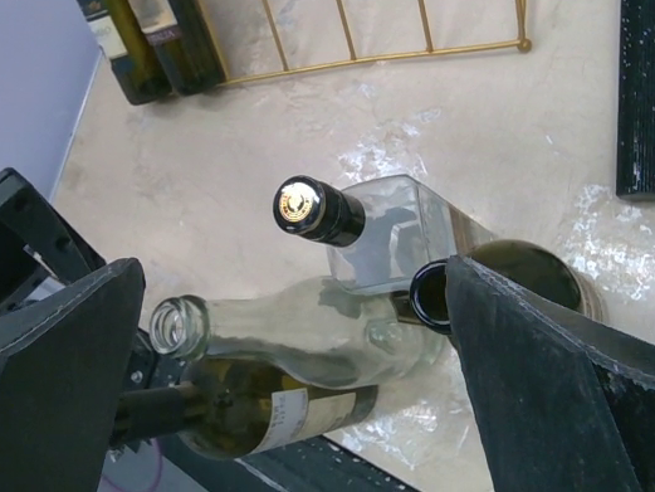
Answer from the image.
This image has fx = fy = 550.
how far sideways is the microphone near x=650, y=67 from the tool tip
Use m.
Right by 0.271 m.
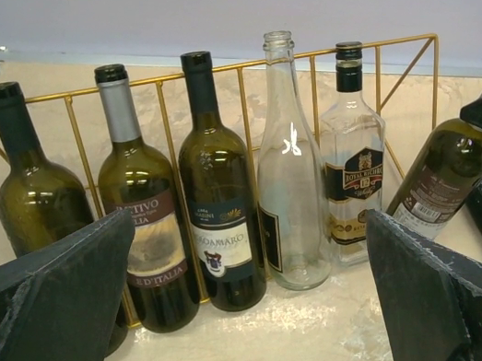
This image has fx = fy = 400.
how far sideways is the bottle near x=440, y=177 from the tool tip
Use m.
Right by 0.194 m.
